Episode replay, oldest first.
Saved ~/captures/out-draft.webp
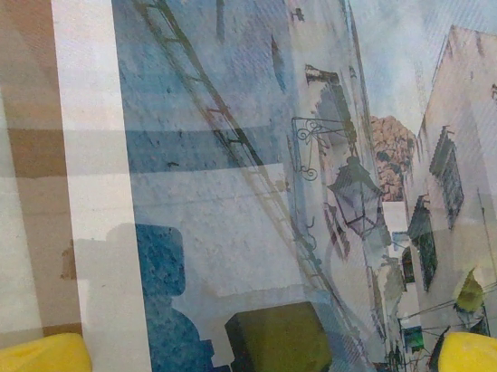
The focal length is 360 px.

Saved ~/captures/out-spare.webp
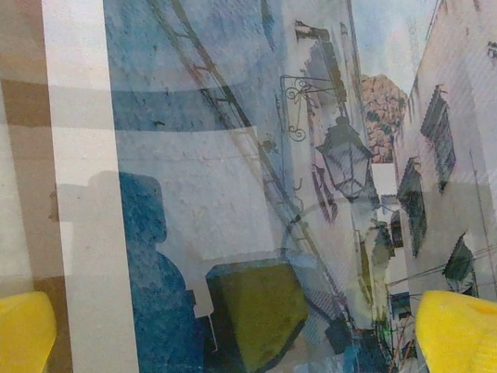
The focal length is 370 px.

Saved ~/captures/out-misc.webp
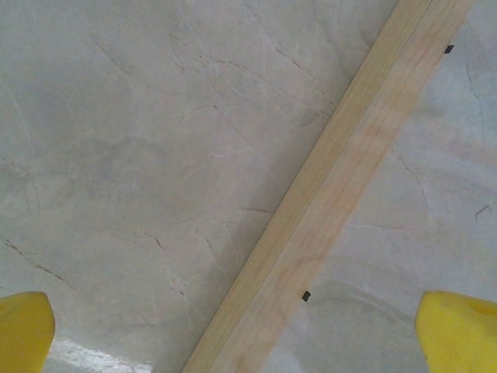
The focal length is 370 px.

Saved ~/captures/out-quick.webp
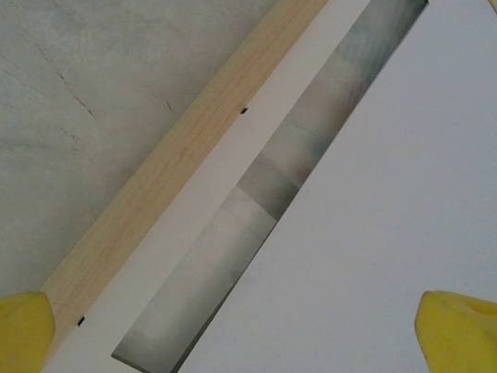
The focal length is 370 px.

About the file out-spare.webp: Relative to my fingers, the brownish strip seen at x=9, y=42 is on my left.
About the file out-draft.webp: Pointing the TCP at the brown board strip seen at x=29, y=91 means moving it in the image up.
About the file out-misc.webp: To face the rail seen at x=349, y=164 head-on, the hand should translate 2 in right and 0 in up.
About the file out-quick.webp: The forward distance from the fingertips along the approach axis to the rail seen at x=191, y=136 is 4 in.
